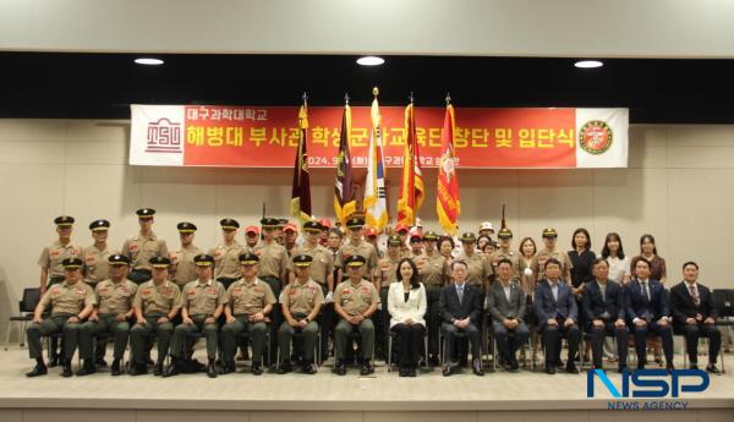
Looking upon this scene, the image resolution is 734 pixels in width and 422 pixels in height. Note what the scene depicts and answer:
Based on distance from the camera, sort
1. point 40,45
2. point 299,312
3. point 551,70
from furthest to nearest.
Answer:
point 551,70, point 299,312, point 40,45

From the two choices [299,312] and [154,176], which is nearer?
[299,312]

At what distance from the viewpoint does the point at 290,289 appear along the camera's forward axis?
8203mm

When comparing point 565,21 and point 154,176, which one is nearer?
point 565,21

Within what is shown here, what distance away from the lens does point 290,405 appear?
20.6 ft

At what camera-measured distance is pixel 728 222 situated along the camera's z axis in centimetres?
1134

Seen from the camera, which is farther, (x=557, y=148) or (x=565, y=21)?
(x=557, y=148)

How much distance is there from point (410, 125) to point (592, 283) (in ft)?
11.4

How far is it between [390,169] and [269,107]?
1907 mm

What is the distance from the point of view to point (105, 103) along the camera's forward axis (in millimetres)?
11172

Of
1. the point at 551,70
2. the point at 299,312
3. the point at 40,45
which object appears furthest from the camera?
the point at 551,70

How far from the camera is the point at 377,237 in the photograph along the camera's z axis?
10.3m

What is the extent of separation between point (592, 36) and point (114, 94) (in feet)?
22.7

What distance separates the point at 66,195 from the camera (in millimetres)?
11359

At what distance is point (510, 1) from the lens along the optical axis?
677 cm

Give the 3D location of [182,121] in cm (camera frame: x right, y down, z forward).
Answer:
(-250, -121, 1080)

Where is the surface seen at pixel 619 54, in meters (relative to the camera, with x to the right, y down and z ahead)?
(2.14, -1.32, 6.72)

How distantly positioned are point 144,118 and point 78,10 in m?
4.11

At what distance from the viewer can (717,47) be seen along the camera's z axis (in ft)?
21.9

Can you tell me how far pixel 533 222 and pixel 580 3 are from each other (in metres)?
5.12

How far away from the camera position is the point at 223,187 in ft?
37.8

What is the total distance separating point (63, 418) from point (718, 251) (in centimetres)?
899

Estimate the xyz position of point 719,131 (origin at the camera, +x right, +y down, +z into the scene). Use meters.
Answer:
(5.02, -1.13, 11.30)
